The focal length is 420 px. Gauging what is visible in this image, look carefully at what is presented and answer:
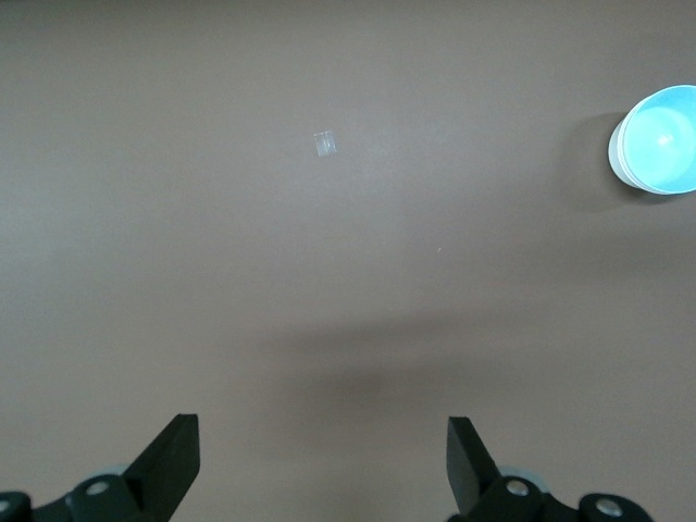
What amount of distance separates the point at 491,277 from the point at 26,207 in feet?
2.119

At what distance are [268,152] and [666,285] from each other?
543 mm

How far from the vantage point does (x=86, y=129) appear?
1.857 feet

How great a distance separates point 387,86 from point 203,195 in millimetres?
280

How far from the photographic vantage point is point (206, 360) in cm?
59.3

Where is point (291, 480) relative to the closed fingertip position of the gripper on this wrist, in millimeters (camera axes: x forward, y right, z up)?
(440, -75, -247)

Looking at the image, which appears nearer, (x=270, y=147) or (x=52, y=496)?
(x=270, y=147)

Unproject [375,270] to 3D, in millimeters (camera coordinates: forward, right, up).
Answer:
(561, 32, -6)

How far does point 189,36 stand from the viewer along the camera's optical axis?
1.779 ft

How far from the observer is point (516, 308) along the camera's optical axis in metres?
0.554

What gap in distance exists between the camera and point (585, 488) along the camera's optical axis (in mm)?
573

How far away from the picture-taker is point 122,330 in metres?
0.596

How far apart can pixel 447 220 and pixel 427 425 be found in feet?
0.928

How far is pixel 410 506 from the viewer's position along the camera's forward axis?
23.44 inches

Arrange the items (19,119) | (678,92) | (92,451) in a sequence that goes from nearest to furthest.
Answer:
1. (678,92)
2. (19,119)
3. (92,451)

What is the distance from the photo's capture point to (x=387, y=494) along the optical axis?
596 millimetres

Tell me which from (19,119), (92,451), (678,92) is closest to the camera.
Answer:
(678,92)

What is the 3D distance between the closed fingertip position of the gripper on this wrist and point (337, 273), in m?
0.404

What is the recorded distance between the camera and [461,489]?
0.427 ft

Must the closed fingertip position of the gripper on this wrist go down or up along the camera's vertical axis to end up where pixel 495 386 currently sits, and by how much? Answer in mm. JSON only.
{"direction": "down", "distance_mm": 101}

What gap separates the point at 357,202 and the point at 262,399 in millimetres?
305

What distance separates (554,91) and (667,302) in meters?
0.307

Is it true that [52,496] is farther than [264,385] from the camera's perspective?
Yes

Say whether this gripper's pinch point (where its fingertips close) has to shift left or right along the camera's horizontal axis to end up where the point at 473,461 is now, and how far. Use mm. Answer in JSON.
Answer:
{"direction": "right", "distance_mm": 45}

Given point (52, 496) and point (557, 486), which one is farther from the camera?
point (52, 496)

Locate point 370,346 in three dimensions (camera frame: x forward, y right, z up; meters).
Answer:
(0.573, 0.026, -0.110)

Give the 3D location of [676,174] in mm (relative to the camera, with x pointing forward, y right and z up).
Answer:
(512, 399, 112)
